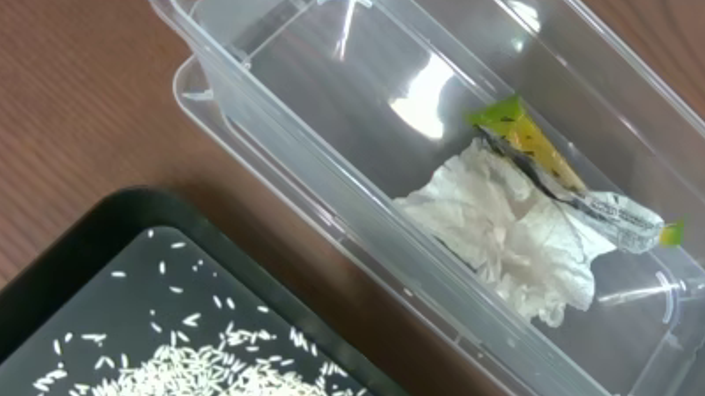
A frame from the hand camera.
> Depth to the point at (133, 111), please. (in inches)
Around 12.6 in.
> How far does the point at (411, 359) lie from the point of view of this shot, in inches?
11.9 in, roughly.
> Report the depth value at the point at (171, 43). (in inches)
About 13.1 in from the camera.
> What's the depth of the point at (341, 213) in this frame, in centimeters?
The camera is 30.2 cm from the point at (341, 213).
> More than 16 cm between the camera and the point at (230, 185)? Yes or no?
yes
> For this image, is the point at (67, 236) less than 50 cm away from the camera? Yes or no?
yes
